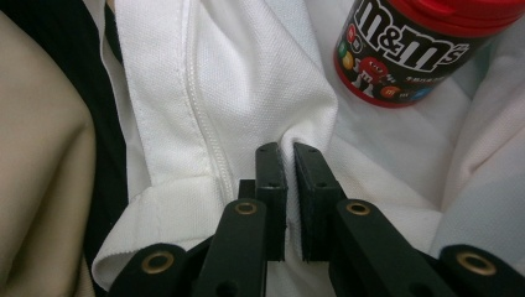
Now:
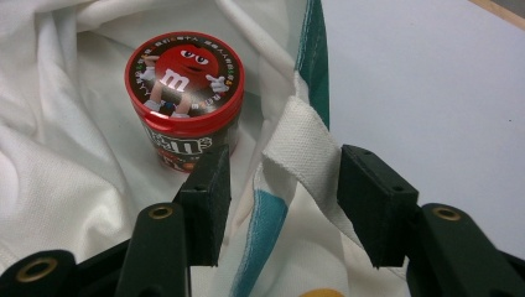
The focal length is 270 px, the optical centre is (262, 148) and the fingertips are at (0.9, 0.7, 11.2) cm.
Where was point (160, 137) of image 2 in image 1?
[398, 34]
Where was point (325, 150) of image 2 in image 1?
out of view
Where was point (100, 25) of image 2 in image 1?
out of view
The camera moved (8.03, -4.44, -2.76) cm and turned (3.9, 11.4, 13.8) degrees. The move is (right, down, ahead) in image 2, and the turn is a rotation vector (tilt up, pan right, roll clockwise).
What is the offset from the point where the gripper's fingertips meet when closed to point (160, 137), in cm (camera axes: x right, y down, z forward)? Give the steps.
In image 1: (398, 34)
Lens distortion: small
Corrected for the turn = (398, 34) rotated by (-3.9, -11.4, -13.8) degrees = (308, 41)
Shift in x = 308 - 160 = 148 px
Pixels from centre = 308 - 262 = 46 px
Depth = (focal length * move right - pixels from centre * move ahead) / shift = (270 * 8.03 - 46 * (-2.76)) / 148 = (2168.1 - (-126.96)) / 148 = 2295.06 / 148 = 15.5 cm
Right of the camera = (x - centre x) * depth / focal length = (160 - 262) * 15.5 / 270 = -5.9 cm
Down from the camera = (y - centre y) * depth / focal length = (137 - 148) * 15.5 / 270 = -0.6 cm
Offset = (right, down, depth) - fingertips = (-5.9, -0.6, 15.5) - (0.9, 0.7, 11.2) = (-6.8, -1.3, 4.3) cm
Would closing now pinch that exact spot? no
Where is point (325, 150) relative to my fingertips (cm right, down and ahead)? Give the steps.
In image 1: out of view, so can't triangulate
Depth by eye: about 9.9 cm
Right of the camera = (x - centre x) * depth / focal length = (325 - 262) * 9.9 / 270 = 2.3 cm
Down from the camera = (y - centre y) * depth / focal length = (150 - 148) * 9.9 / 270 = 0.1 cm
Offset = (right, down, depth) - fingertips = (2.3, 0.1, 9.9) - (0.9, 0.7, 11.2) = (1.4, -0.6, -1.3) cm
Would closing now pinch that exact spot? yes
